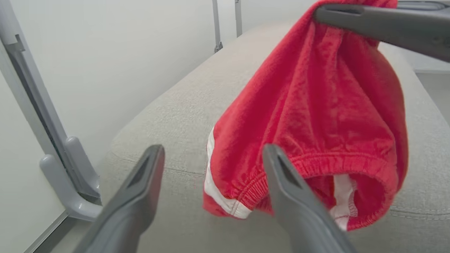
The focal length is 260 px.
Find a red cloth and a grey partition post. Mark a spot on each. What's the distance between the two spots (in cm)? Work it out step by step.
Red cloth: pixel (318, 104), depth ≈ 17.7 cm
Grey partition post: pixel (69, 156), depth ≈ 65.5 cm
Difference across the image ≈ 46.3 cm
Depth difference = 65.5 - 17.7 = 47.8 cm
Straight-line distance = √(difference across the image² + depth difference²) = √(46.3² + 47.8²) = 66.5 cm
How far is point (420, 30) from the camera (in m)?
0.133
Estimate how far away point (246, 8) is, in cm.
136.9
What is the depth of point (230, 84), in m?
0.507
